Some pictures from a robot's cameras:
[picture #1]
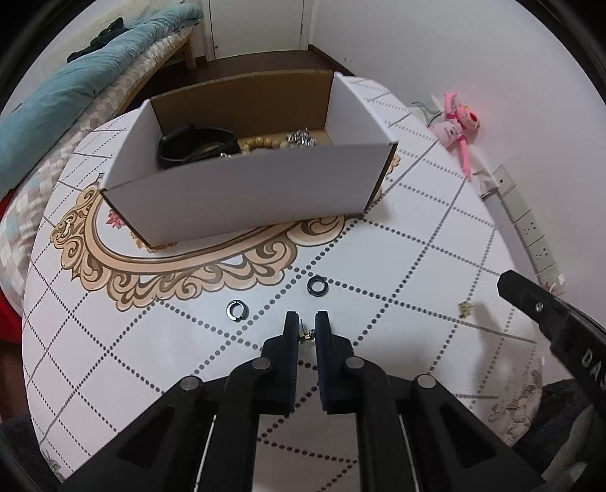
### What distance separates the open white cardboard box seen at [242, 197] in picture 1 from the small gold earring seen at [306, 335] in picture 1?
roughly 0.093 m

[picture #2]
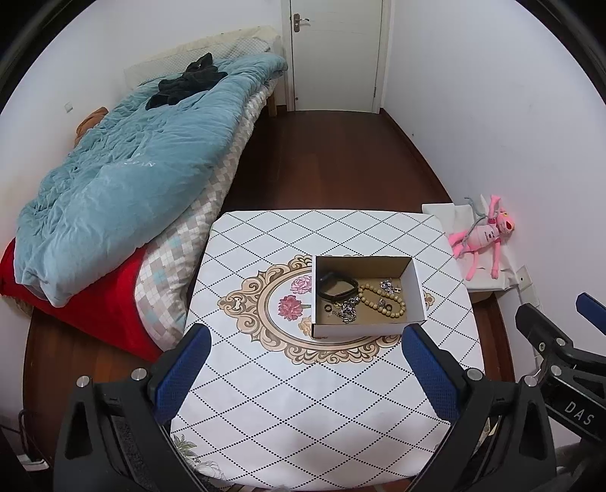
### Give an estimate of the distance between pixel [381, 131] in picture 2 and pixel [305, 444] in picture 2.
roughly 2.152 m

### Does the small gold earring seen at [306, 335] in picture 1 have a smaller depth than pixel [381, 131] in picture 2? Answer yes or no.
yes

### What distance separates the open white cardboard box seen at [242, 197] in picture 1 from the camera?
roughly 0.135 m

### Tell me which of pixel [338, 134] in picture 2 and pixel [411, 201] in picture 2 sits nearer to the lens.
pixel [411, 201] in picture 2

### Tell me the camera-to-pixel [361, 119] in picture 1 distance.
roughly 0.147 m

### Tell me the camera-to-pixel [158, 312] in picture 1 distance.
roughly 0.136 m

